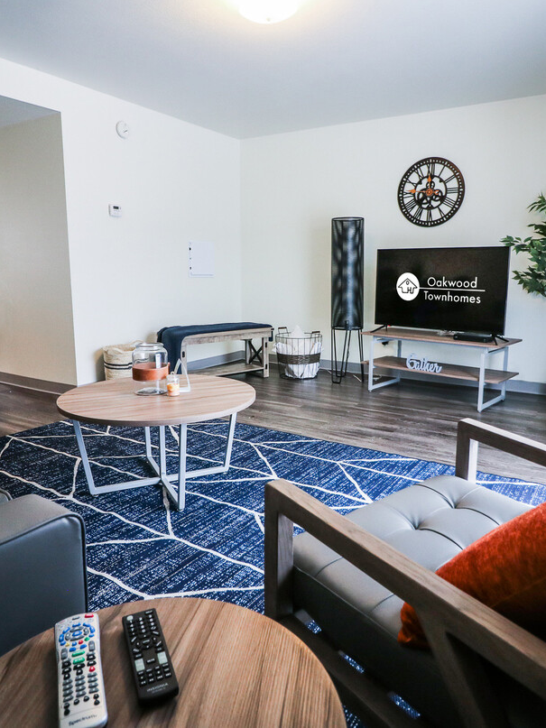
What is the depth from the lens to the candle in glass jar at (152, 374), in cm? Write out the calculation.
Edge pixels: (132, 372), (168, 372)
Actual size across the view ≈ 17.1 cm
Size in pixels = 168 - 132 = 36 px
Focal length ≈ 520 px
Depth = focal length × actual size / size in pixels = 520 × 17.1 / 36 = 247.0 cm
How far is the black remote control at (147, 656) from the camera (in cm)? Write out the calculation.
Edge pixels: (141, 611), (160, 700)
Actual size across the view ≈ 13.1 cm
Size in pixels = √((160 - 141)² + (700 - 611)²) = 91 px
Depth = focal length × actual size / size in pixels = 520 × 13.1 / 91 = 74.9 cm
